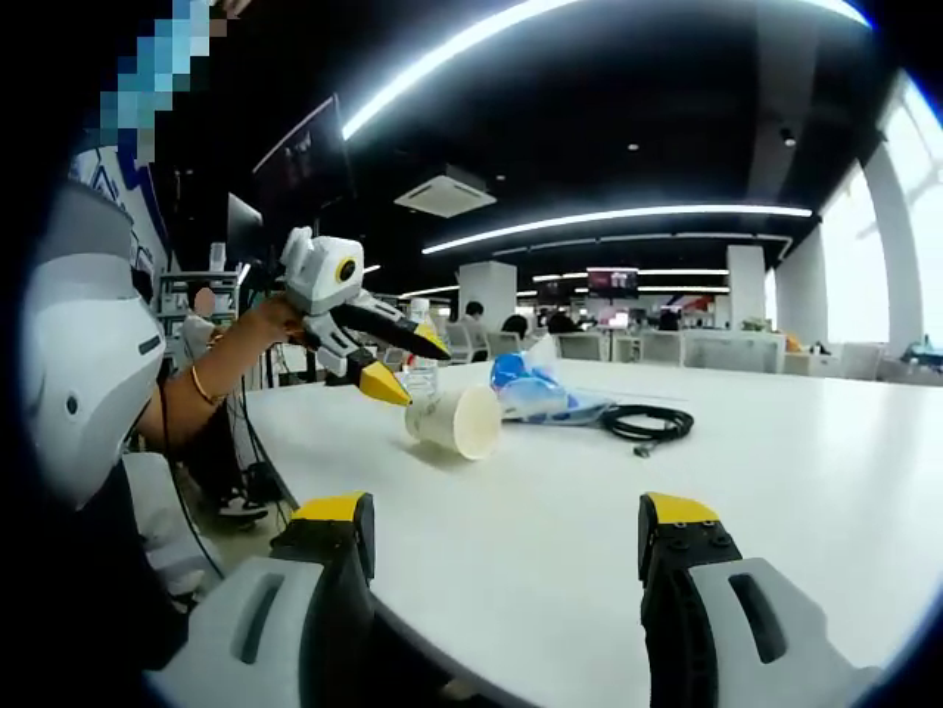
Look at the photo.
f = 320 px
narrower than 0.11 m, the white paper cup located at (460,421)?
Yes.
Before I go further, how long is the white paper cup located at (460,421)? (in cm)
10.4
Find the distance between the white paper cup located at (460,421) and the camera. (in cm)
29.3
